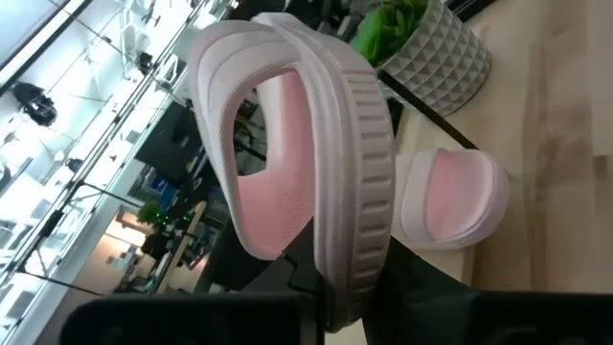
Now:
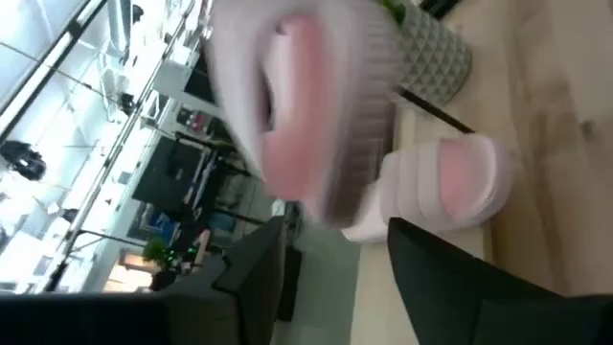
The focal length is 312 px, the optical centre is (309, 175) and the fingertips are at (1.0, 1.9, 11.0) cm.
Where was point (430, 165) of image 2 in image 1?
[421, 177]
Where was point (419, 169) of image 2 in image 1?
[408, 179]
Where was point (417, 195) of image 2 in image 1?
[400, 208]
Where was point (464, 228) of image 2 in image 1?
[444, 250]
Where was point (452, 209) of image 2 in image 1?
[435, 229]
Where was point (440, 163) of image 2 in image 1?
[431, 177]
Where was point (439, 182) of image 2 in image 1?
[426, 197]
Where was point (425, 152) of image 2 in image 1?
[419, 163]
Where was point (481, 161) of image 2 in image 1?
[476, 182]
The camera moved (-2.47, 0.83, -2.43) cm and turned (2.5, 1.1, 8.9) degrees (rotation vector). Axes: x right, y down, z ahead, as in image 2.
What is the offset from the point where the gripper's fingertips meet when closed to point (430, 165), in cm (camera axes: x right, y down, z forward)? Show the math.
In image 1: (421, 177)
Lens distortion: small
Corrected for the turn = (421, 177) rotated by (-2.5, -1.1, -8.9) degrees = (414, 174)
Parallax in x = 414 - 430 = -16 px
Pixels from centre = 414 - 309 = 105 px
Depth = (focal length · move right - pixels from centre · move ahead) / parallax = (312 · (-2.47) - 105 · (-2.43)) / (-16) = (-770.64 - (-255.15)) / (-16) = -515.49 / (-16) = 32.2 cm
Right of the camera = (x - centre x) · depth / focal length = (430 - 309) · 32.2 / 312 = 12.5 cm
Down from the camera = (y - centre y) · depth / focal length = (165 - 175) · 32.2 / 312 = -1.0 cm
Offset = (right, down, depth) - fingertips = (12.5, -1.0, 32.2) - (1.0, 1.9, 11.0) = (11.5, -2.9, 21.2) cm
Between the fingers? no
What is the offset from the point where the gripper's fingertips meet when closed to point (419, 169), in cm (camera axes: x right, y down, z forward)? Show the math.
In image 1: (408, 179)
Lens distortion: small
Corrected for the turn = (408, 179) rotated by (-2.5, -1.1, -8.9) degrees = (402, 178)
Parallax in x = 402 - 419 = -17 px
Pixels from centre = 402 - 309 = 93 px
Depth = (focal length · move right - pixels from centre · move ahead) / parallax = (312 · (-2.47) - 93 · (-2.43)) / (-17) = (-770.64 - (-225.99)) / (-17) = -544.65 / (-17) = 32.0 cm
Right of the camera = (x - centre x) · depth / focal length = (419 - 309) · 32.0 / 312 = 11.3 cm
Down from the camera = (y - centre y) · depth / focal length = (169 - 175) · 32.0 / 312 = -0.6 cm
Offset = (right, down, depth) - fingertips = (11.3, -0.6, 32.0) - (1.0, 1.9, 11.0) = (10.3, -2.5, 21.0) cm
Between the fingers? no
